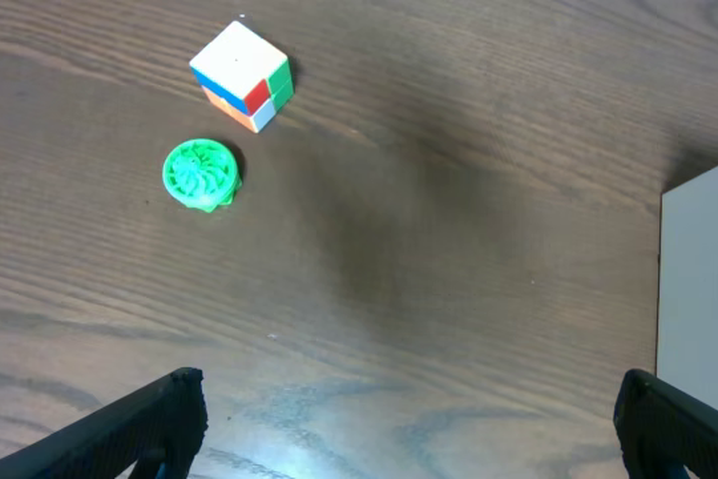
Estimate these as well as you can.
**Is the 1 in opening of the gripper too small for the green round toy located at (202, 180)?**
Yes.

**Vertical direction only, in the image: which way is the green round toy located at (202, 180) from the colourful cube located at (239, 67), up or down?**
down

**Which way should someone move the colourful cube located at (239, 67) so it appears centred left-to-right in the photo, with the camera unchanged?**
right

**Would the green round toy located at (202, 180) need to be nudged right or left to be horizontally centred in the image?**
right

